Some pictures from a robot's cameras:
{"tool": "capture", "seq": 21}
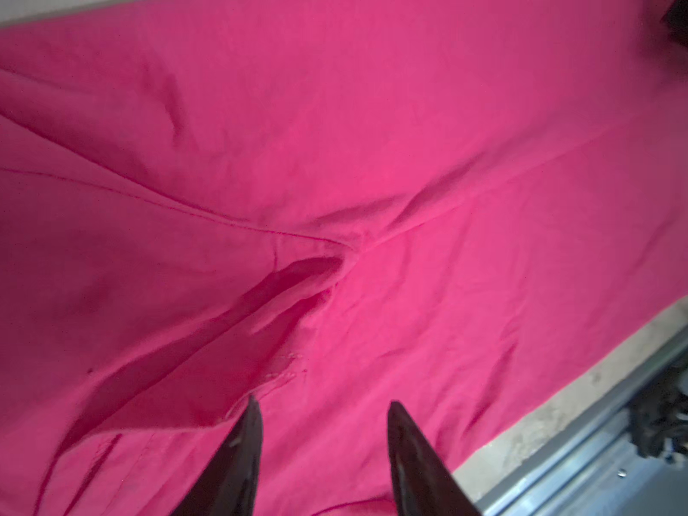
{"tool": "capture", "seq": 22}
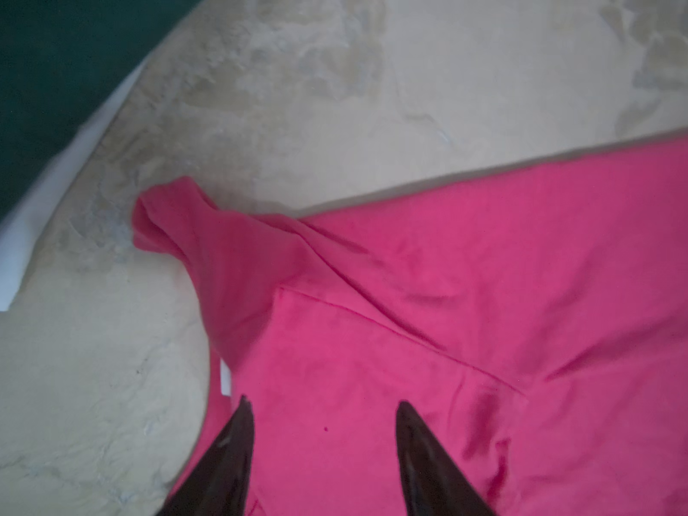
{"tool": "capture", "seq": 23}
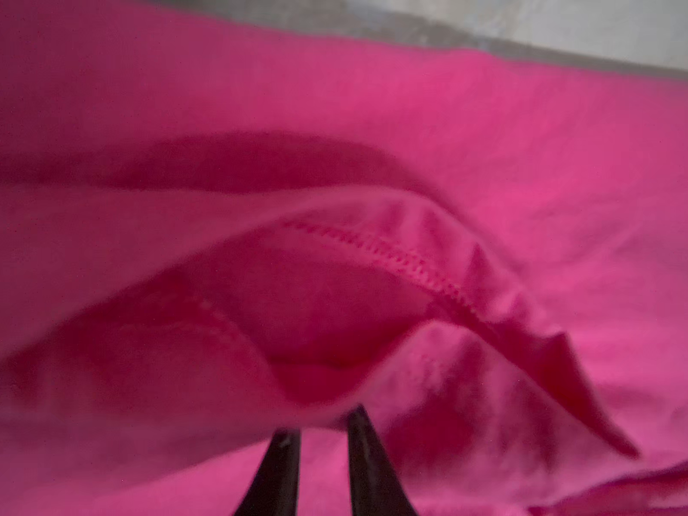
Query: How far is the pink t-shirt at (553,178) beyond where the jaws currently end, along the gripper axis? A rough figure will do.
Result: ~29 mm.
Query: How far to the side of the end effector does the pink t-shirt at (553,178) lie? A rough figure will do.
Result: Right: 73 mm.
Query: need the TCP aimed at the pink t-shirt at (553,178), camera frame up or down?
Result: Up.
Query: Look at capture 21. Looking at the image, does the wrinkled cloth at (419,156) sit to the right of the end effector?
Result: Yes.
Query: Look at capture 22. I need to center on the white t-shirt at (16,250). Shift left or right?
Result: Left.
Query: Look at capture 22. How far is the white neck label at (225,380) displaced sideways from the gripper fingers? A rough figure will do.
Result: Left: 60 mm.
